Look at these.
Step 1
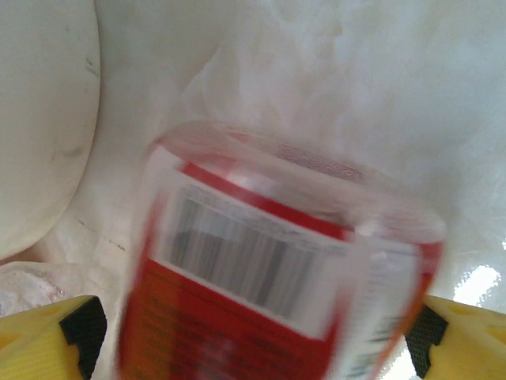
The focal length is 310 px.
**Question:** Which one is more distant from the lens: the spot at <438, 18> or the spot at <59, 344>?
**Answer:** spot at <438, 18>

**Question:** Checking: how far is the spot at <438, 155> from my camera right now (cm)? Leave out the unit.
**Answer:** 10.1

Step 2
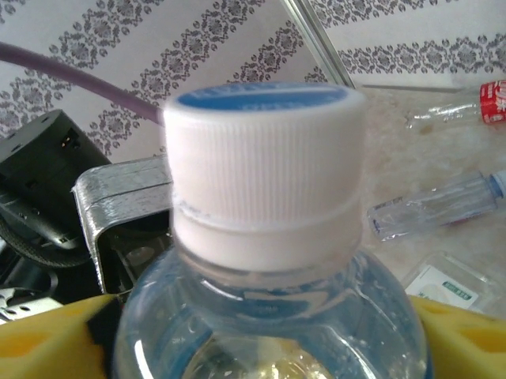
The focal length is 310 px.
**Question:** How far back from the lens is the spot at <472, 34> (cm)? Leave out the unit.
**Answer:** 48.7

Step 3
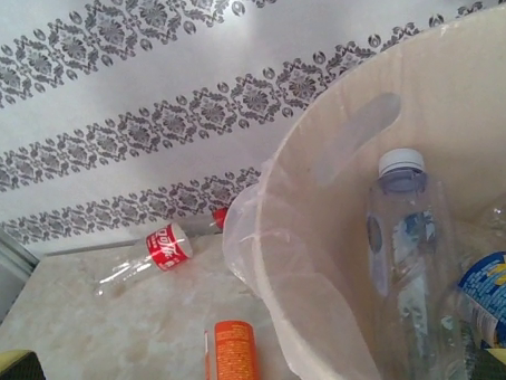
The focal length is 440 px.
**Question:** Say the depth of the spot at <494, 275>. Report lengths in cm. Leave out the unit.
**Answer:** 26.5

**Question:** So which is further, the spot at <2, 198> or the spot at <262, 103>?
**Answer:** spot at <2, 198>

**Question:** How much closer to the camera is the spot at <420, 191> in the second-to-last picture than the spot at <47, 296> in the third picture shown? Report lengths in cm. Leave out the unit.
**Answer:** 29.7

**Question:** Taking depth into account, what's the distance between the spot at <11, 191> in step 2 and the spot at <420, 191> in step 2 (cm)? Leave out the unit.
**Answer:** 51.7

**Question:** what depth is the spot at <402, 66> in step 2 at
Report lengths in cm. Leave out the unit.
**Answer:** 64.2

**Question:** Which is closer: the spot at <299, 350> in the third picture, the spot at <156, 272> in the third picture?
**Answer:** spot at <299, 350> in the third picture

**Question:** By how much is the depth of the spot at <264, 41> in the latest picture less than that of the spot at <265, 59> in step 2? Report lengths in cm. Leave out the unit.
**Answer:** 26.5

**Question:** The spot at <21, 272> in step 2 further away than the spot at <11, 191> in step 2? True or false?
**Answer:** True

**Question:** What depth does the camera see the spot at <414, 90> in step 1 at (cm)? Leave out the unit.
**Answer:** 9.9

